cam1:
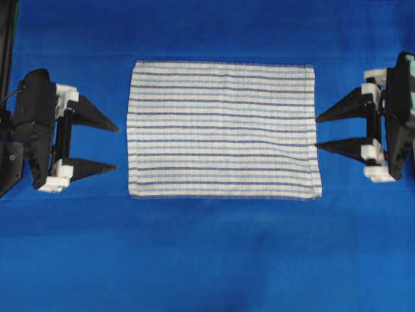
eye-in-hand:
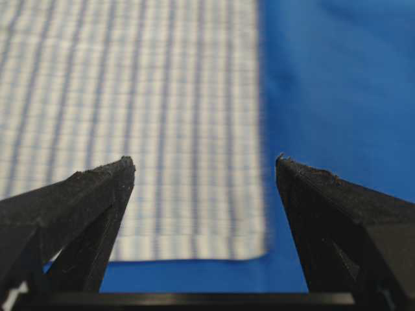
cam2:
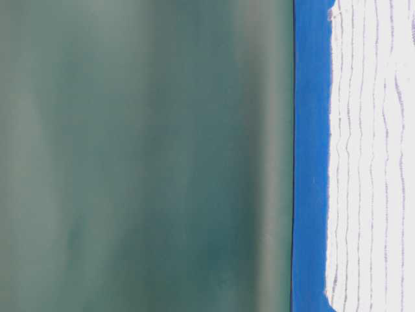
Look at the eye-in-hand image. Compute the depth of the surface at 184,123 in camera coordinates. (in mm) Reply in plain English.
I'd estimate 337 millimeters.
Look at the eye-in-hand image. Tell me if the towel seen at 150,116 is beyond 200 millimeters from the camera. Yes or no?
yes
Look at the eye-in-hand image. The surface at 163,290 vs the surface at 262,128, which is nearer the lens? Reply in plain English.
It looks like the surface at 163,290 is nearer.
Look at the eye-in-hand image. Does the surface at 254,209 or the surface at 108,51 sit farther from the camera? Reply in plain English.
The more distant is the surface at 108,51.
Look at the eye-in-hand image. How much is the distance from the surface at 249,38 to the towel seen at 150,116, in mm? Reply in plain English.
Roughly 124 millimeters.
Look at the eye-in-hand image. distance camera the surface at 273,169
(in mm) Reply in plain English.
Depth: 327 millimeters.
